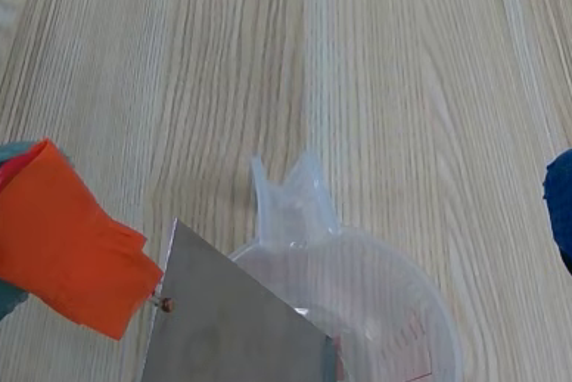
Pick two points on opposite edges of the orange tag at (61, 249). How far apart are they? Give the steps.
Physical size ≈ 2.7 cm
Edge pixels: (0, 191), (130, 315)
Size in the image = √((130 − 0)² + (315 − 191)²) = 180 px
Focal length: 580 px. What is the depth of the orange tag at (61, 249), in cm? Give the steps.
Depth = focal length × physical size ÷ size in the image = 580 × 2.7 ÷ 180 = 8.7 cm
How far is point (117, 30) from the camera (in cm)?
33.7
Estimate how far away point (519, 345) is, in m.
0.285
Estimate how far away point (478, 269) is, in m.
0.300
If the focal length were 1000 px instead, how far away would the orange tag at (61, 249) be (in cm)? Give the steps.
Depth = focal length × physical size ÷ size in the image = 1000 × 2.7 ÷ 180 = 15.0 cm
